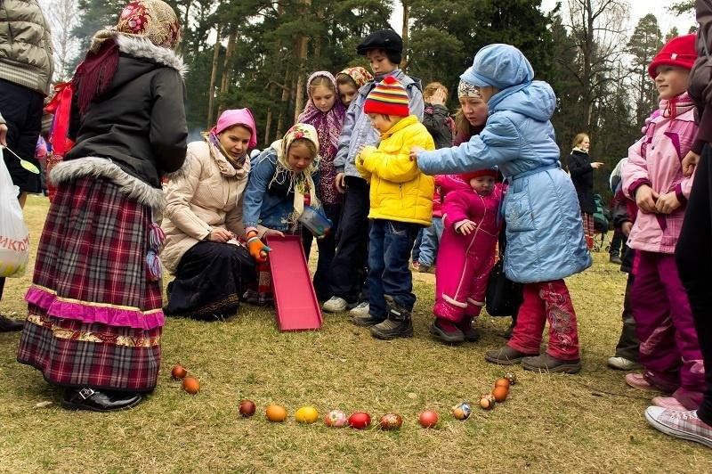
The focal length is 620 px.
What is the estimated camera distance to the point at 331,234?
17.0ft

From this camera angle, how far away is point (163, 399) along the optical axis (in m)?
2.92

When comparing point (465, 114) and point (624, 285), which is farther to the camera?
point (624, 285)

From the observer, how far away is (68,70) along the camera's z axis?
118ft

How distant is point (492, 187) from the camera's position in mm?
4246

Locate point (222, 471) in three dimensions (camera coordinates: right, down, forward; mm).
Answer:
(-491, 860, 2281)

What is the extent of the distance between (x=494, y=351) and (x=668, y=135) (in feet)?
5.23

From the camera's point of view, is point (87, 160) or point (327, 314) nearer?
point (87, 160)

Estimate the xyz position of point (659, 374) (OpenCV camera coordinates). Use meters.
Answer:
(1.68, 0.76, 3.45)

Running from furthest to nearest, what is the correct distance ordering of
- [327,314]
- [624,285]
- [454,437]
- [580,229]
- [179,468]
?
[624,285], [327,314], [580,229], [454,437], [179,468]

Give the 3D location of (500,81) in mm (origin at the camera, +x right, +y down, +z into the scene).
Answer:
(867, -931, 3729)

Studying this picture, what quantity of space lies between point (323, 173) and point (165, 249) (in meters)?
1.42

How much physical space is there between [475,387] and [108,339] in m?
1.89

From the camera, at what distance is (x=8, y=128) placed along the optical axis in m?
3.75

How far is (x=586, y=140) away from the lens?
10945 mm

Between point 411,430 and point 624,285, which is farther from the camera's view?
point 624,285

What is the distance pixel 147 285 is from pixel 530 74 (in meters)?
2.54

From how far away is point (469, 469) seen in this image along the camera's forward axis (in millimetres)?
2422

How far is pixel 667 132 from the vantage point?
3.33m

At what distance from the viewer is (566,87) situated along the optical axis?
27.3 metres

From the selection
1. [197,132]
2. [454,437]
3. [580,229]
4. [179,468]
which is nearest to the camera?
[179,468]

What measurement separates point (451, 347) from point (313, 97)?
7.85 ft

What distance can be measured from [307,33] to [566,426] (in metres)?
20.2
